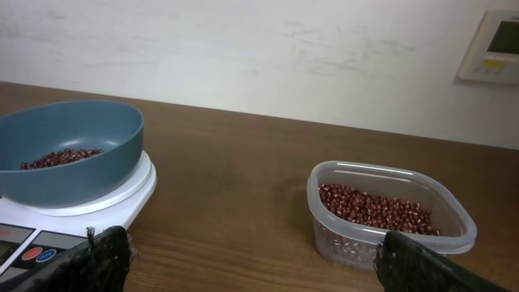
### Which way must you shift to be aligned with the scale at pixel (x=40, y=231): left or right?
left

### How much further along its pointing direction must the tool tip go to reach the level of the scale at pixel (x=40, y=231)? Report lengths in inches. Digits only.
5.2

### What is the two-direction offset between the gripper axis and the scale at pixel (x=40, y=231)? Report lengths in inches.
left 8.7, then down 4.7

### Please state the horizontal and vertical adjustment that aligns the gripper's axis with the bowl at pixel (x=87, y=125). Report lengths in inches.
left 9.5, then down 2.2

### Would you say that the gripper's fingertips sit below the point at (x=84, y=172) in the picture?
yes

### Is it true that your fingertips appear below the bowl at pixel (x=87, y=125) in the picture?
yes

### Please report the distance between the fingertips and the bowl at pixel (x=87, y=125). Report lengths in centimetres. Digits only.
36.7

